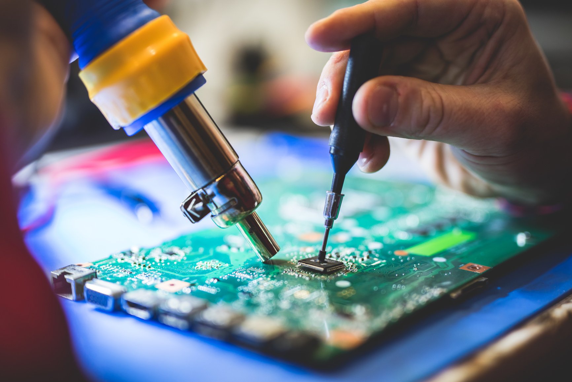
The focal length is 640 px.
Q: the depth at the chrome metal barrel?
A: 0.271 m
